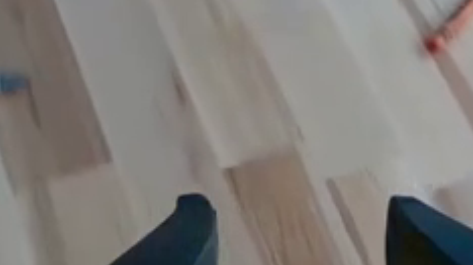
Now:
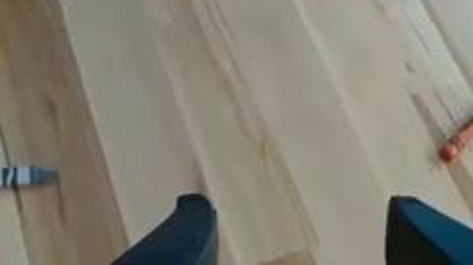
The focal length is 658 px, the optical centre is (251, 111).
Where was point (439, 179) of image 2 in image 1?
[426, 70]
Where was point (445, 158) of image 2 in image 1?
[432, 49]
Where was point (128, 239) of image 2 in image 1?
[106, 143]
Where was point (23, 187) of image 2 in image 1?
out of view
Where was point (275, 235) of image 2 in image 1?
[258, 133]
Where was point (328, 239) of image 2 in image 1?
[313, 135]
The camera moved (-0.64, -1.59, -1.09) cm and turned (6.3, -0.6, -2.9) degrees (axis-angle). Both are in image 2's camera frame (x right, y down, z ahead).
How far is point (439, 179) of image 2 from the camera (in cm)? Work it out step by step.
Match in image 1: (426, 70)
Lens distortion: small
Corrected for the turn = (426, 70) rotated by (-6.3, 0.6, 2.9) degrees = (433, 151)
Parallax in y = 151 - 179 = -28 px
Pixels from centre = 151 - 111 = 40 px
Depth = (focal length * move down - pixels from centre * move ahead) / parallax = (658 * (-1.59) - 40 * (-1.09)) / (-28) = (-1046.22 - (-43.6)) / (-28) = -1002.62 / (-28) = 35.8 cm
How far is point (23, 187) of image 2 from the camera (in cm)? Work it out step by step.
Match in image 1: out of view, so can't triangulate
Depth by eye ~ 29.7 cm
